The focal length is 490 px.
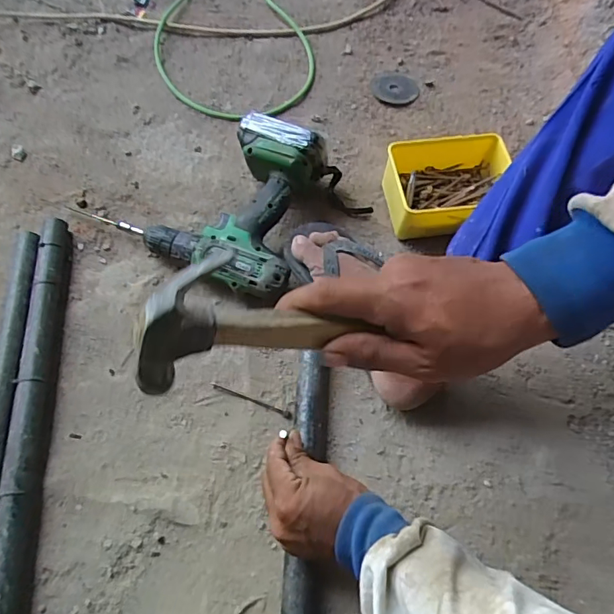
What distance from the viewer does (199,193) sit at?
686mm

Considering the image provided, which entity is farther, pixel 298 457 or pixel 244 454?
pixel 244 454

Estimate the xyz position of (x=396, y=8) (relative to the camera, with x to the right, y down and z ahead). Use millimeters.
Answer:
(160, -535, 869)

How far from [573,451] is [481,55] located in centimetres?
65.3

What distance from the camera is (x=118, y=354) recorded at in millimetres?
581

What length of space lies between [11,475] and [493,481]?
0.494m

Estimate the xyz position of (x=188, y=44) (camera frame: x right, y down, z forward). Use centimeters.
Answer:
(-20.1, -44.6, 82.6)

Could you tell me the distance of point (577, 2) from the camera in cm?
76.2

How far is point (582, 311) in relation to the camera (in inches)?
10.97

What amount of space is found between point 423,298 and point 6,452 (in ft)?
1.523

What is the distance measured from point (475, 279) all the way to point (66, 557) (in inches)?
18.56

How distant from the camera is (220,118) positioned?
0.753m

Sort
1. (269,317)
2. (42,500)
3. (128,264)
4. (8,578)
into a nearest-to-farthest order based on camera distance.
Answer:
(269,317) → (8,578) → (42,500) → (128,264)

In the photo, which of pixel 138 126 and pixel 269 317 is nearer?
pixel 269 317

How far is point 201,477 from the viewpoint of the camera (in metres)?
0.518

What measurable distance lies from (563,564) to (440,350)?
0.359m

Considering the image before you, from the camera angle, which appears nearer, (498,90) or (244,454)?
(244,454)

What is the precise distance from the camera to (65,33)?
0.835 metres

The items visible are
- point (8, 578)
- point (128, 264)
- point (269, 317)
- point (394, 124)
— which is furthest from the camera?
point (394, 124)

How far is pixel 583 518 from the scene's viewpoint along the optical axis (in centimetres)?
50.6

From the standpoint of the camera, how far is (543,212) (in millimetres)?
396

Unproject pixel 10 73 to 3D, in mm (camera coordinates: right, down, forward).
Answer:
(-483, -380, 795)

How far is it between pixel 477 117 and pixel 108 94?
580 mm
